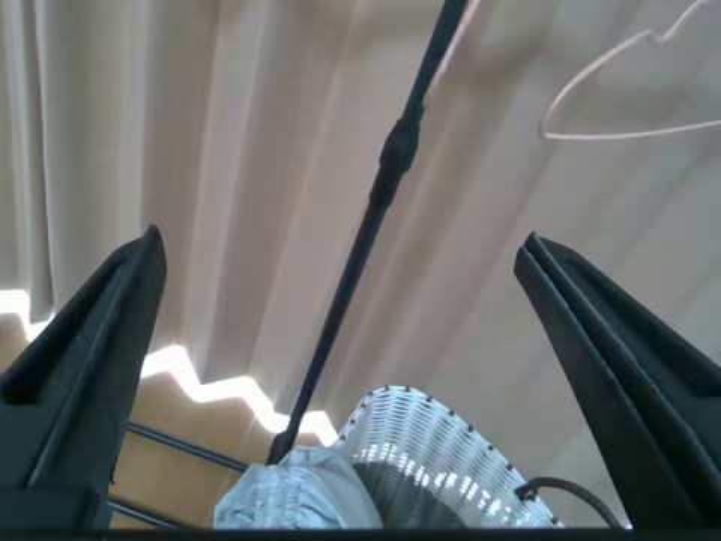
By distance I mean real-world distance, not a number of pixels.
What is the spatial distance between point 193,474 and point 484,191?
73.9 cm

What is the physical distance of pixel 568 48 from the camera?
2.276ft

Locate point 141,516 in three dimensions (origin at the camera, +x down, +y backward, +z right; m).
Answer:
(0.429, -0.816, -0.381)

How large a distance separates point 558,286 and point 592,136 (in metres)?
0.672

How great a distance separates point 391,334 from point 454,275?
0.622 ft

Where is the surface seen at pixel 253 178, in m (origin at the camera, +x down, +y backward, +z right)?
(-0.159, -0.825, -0.185)

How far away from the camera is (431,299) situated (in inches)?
37.98

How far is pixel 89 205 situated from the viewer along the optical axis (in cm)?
88.1

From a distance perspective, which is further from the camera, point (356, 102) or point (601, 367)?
point (356, 102)

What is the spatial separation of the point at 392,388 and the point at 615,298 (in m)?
0.587

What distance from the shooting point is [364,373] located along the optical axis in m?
1.088

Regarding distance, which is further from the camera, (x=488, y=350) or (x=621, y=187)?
(x=488, y=350)

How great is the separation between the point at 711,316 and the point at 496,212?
1.355 ft

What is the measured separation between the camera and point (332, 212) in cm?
85.1

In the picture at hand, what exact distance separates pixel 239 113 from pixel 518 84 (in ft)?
1.380

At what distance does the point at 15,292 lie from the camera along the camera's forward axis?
1.018 m

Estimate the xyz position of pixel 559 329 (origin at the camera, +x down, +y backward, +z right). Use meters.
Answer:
(0.020, -0.175, 0.068)

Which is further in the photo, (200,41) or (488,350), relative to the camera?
(488,350)

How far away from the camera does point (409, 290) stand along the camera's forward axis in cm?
95.3

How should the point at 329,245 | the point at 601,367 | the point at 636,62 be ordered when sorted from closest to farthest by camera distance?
the point at 601,367
the point at 636,62
the point at 329,245

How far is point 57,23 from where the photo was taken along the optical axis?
682mm

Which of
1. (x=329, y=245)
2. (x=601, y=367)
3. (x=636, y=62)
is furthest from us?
(x=329, y=245)

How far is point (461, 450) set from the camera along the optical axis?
2.323ft
